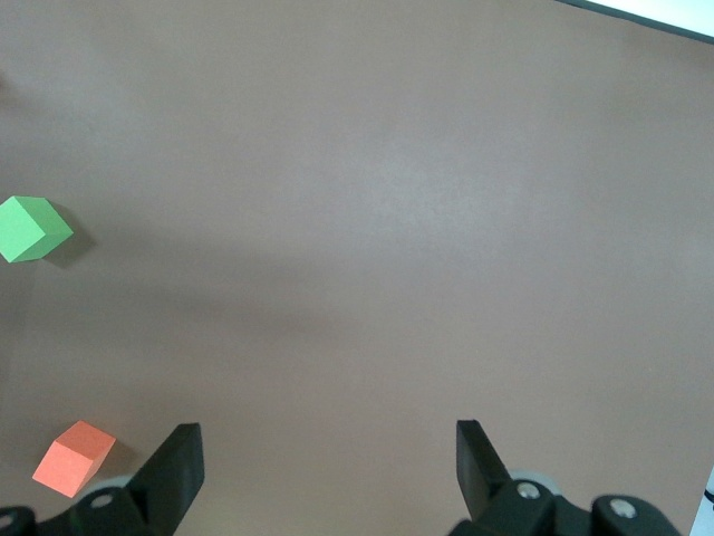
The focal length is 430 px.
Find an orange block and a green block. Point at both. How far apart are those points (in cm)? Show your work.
Orange block: pixel (73, 460), depth ≈ 58.1 cm
Green block: pixel (34, 229), depth ≈ 54.1 cm
Offset in the image plane ≈ 31.1 cm
Depth offset = 58.1 - 54.1 = 4.0 cm
Total distance = √(offset in the image plane² + depth offset²) = √(31.1² + 4.0²) = 31.4 cm
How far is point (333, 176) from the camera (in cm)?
60.8
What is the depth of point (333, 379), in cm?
64.5
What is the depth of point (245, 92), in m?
0.59
